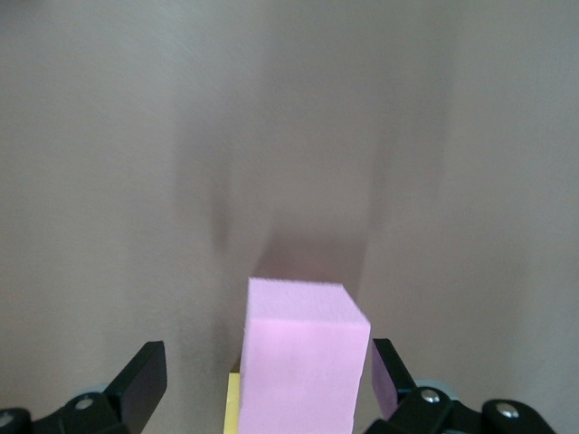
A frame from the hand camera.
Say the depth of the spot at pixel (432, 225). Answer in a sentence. The spot at pixel (432, 225) sits about 228 millimetres away.
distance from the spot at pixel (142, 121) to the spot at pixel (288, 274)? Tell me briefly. ~126 millimetres
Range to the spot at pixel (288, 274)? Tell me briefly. Depth: 223 millimetres.
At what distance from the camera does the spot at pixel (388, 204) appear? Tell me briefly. Maybe 223 millimetres.
